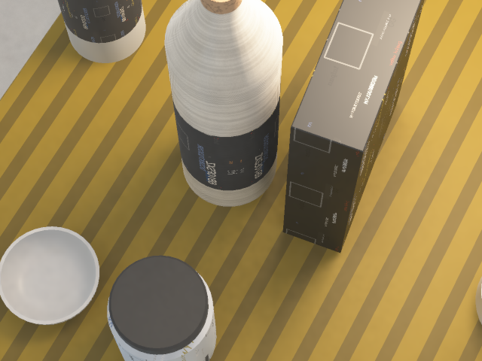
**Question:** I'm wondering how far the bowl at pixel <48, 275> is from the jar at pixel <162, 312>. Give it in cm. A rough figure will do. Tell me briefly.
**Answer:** About 17 centimetres, straight-line.

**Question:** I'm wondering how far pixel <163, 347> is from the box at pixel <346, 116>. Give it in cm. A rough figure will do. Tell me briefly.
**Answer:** About 23 centimetres, straight-line.

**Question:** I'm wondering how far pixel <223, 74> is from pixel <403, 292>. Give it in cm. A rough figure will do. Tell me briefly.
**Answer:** About 31 centimetres, straight-line.

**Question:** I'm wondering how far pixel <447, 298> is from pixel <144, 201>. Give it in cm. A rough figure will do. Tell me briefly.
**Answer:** About 29 centimetres, straight-line.

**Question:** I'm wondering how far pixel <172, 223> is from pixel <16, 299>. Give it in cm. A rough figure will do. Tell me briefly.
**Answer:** About 15 centimetres, straight-line.

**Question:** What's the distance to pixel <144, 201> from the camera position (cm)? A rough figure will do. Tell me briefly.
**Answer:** I'd estimate 104 centimetres.

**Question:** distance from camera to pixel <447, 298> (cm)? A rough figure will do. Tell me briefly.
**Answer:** About 100 centimetres from the camera.

